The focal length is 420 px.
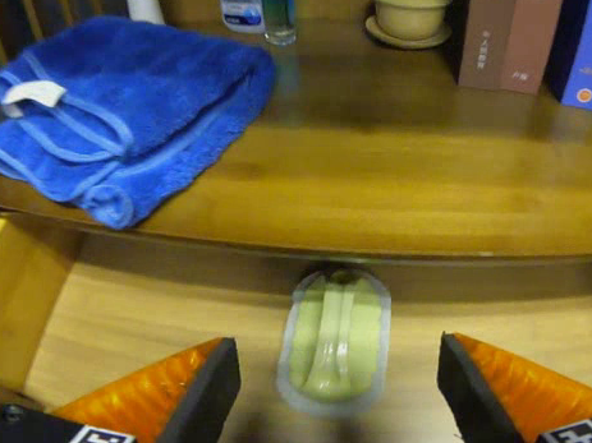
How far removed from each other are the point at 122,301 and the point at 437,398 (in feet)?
0.876

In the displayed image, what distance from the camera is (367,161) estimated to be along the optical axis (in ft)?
0.885

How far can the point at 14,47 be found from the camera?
10.64 inches

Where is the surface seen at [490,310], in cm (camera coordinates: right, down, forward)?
(15.0, 8.5, 30.0)

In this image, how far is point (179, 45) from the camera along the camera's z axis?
0.283 meters

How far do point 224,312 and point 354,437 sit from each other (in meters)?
0.149

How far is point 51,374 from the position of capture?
295mm

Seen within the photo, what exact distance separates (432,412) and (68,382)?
0.937 feet

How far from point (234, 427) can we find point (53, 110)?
0.928ft

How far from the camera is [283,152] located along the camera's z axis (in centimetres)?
28.3

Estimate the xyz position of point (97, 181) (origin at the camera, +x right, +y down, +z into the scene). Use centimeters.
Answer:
(-12.1, -2.4, 23.5)

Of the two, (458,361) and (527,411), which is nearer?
(527,411)

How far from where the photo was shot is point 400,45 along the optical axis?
0.367 metres

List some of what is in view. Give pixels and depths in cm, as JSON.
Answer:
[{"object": "pale green packet", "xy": [335, 336], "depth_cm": 27.2}, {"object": "countertop", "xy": [407, 171], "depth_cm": 26.1}, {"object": "folded blue towel", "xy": [125, 112], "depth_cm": 23.1}, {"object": "drawer", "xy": [125, 323], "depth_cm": 32.5}]

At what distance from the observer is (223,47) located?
10.96 inches

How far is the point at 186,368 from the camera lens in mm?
125

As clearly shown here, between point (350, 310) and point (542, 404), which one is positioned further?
point (350, 310)

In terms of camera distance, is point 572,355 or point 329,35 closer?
point 572,355
